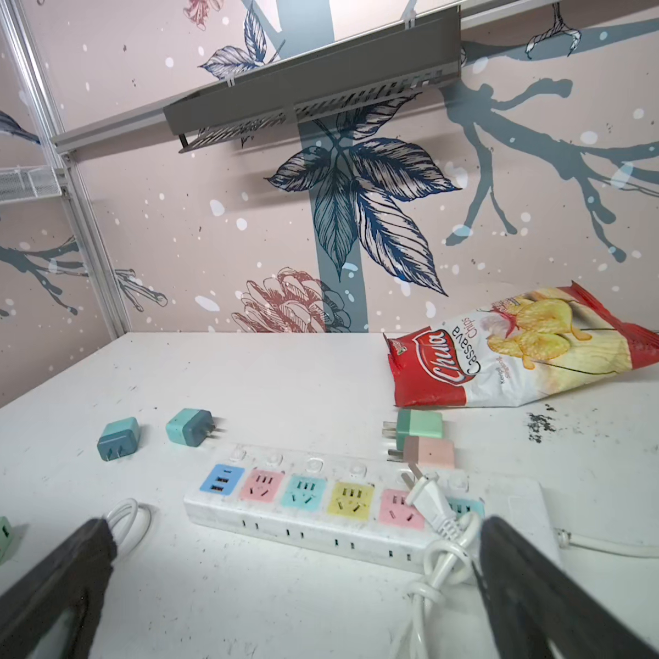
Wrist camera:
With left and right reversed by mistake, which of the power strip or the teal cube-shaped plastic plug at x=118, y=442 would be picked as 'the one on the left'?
The power strip
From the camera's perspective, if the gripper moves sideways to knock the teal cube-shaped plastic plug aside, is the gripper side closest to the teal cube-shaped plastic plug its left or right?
Left
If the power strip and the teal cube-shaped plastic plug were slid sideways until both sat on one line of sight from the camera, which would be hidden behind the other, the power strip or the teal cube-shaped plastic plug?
The teal cube-shaped plastic plug
